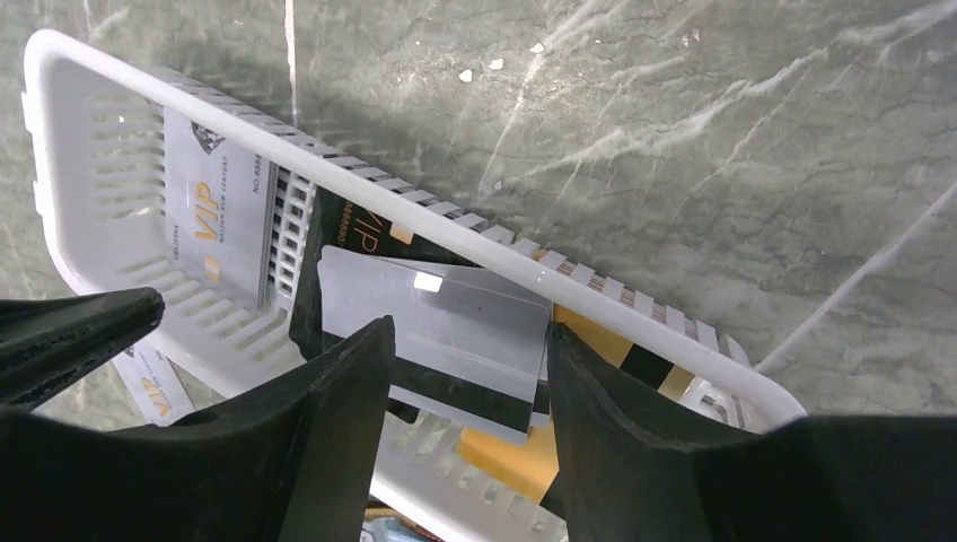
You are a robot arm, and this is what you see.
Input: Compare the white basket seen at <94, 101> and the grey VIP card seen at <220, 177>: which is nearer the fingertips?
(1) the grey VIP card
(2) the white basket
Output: (1)
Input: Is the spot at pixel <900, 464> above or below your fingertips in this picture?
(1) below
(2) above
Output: (1)
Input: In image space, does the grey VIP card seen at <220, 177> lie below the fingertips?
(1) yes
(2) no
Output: (2)
